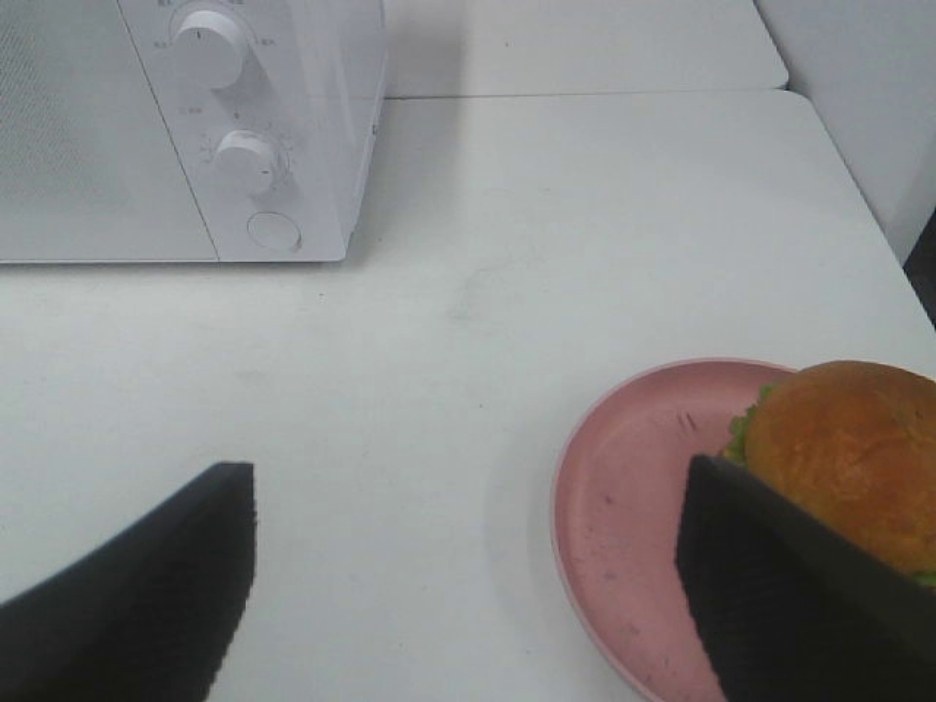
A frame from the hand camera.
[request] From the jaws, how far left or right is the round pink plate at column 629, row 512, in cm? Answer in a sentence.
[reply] Laterally, the round pink plate at column 629, row 512 lies away from the gripper tips by 9.2 centimeters right.
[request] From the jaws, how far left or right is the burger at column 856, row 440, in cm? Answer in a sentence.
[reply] Laterally, the burger at column 856, row 440 lies away from the gripper tips by 16.7 centimeters right.
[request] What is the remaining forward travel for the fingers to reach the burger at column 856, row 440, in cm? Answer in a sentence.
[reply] The remaining forward travel before the fingers are even with the burger at column 856, row 440 is 16.8 centimeters.
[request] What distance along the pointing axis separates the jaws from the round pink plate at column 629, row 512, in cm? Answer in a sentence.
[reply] Ignoring sideways offset, the round pink plate at column 629, row 512 is ahead of the fingertips along the gripper's pointing direction by 23.1 centimeters.
